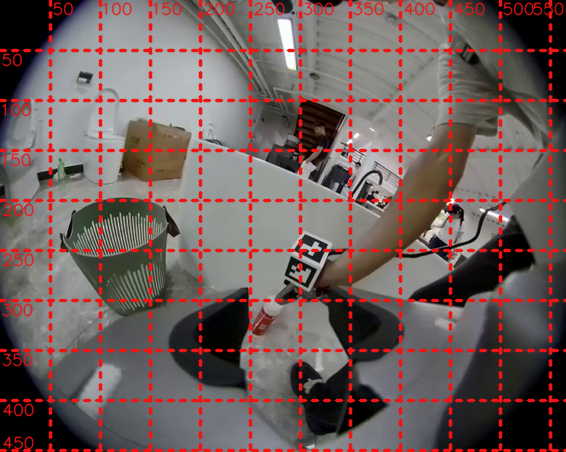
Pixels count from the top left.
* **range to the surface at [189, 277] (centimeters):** 51
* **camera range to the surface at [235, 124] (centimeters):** 293
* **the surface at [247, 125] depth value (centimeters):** 346
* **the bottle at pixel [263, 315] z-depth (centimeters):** 38
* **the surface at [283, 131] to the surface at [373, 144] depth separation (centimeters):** 192
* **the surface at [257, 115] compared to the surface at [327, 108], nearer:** surface at [327, 108]
